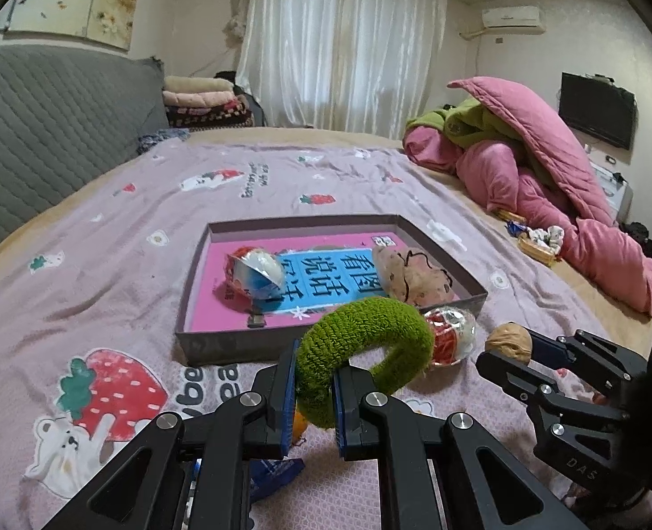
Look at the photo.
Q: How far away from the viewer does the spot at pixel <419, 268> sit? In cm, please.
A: Around 26.6 centimetres.
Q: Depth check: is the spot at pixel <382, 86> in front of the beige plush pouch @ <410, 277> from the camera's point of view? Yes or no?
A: no
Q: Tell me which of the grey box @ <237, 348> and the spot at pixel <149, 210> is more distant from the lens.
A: The spot at pixel <149, 210>.
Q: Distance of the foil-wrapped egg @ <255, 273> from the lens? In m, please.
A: Approximately 0.248 metres.
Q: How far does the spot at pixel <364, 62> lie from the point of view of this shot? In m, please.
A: Close to 2.275 metres.
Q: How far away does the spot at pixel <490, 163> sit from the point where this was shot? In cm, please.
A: It's 62.6 centimetres away.
